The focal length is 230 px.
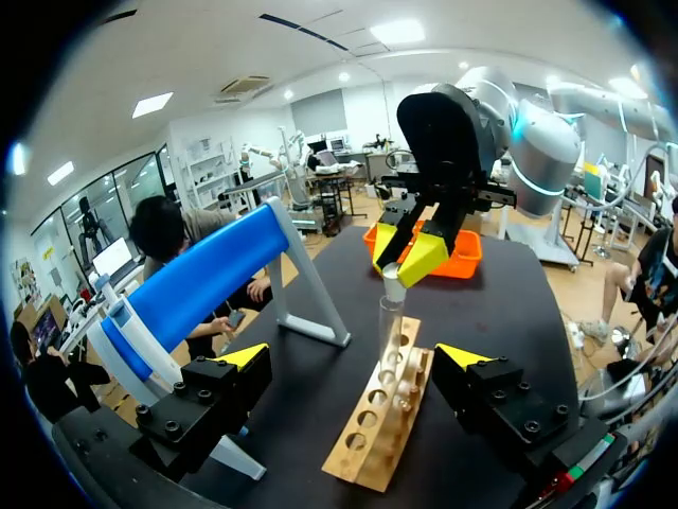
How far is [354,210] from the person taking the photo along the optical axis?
333.6cm

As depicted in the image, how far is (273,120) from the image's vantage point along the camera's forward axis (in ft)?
15.858

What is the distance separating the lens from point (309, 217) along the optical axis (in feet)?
8.687

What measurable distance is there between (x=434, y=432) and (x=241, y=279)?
327 millimetres

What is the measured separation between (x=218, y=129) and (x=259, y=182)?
92.25 inches

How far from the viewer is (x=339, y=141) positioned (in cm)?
505.5

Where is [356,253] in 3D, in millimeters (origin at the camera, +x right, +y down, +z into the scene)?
(21, -33, 674)

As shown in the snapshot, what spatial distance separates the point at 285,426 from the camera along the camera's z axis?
26.7 centimetres

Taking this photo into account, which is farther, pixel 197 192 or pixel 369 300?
pixel 197 192

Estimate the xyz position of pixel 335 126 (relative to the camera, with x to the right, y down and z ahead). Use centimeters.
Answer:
(-36.8, -355.3, 500.3)

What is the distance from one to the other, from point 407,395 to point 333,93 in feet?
20.301

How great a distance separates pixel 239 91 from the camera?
288.7 cm

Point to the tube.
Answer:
[389, 319]

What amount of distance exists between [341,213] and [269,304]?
2593 mm

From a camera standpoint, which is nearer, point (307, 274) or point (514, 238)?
point (307, 274)

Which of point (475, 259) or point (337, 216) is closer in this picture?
point (475, 259)

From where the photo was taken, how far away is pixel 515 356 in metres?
0.296

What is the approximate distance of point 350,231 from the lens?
813 mm
